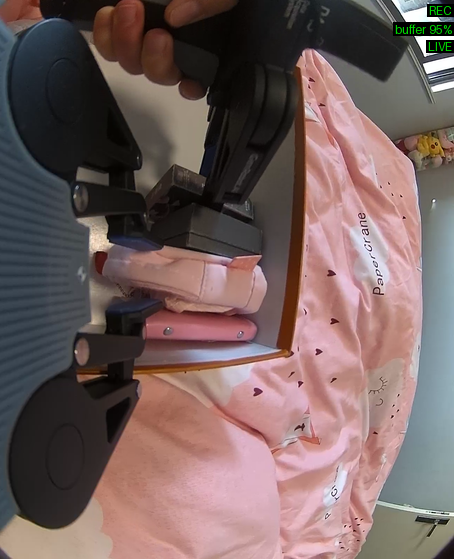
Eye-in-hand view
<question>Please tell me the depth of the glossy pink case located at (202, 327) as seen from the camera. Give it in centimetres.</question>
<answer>roughly 18.7 centimeters</answer>
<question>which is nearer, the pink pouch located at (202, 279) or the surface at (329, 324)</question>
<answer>the pink pouch located at (202, 279)</answer>
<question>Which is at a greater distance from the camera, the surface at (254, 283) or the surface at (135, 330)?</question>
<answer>the surface at (254, 283)</answer>
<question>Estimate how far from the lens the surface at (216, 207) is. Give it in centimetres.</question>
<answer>roughly 19.7 centimeters</answer>
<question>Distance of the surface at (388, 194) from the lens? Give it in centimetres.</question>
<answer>roughly 67.3 centimeters</answer>
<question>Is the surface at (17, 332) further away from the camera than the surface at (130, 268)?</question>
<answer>nope</answer>
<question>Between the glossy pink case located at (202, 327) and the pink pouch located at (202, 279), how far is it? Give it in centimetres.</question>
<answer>roughly 3.5 centimeters</answer>
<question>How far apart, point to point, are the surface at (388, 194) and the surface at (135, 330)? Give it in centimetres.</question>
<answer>roughly 86.0 centimeters</answer>
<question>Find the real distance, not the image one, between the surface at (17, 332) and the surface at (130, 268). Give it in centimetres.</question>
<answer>roughly 13.2 centimeters</answer>
